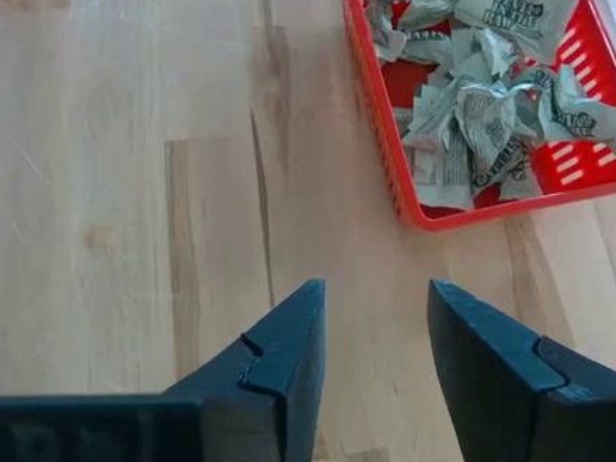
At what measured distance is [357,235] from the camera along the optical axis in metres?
0.222

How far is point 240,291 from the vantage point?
0.698 feet

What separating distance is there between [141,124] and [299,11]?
0.106 metres

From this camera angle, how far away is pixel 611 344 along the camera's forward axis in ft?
0.703

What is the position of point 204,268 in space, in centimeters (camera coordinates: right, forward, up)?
(-4.7, 21.5, -1.7)

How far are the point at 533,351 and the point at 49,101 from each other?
24.4 centimetres

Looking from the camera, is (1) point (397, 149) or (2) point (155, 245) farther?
(2) point (155, 245)

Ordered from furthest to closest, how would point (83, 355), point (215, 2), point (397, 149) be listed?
point (215, 2)
point (83, 355)
point (397, 149)

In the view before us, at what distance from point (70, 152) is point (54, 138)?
0.036 feet

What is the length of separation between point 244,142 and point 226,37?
0.204ft

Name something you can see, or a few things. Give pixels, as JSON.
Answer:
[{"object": "basket", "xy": [536, 187]}]

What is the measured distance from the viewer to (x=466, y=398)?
0.264 ft

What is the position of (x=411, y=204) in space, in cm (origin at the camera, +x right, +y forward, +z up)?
(3.9, 16.9, 1.0)

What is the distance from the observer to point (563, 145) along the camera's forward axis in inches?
8.72

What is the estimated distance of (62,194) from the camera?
22.0 centimetres

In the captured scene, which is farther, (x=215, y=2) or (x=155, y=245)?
(x=215, y=2)

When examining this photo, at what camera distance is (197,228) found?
0.219 meters

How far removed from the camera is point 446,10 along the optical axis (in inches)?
9.16
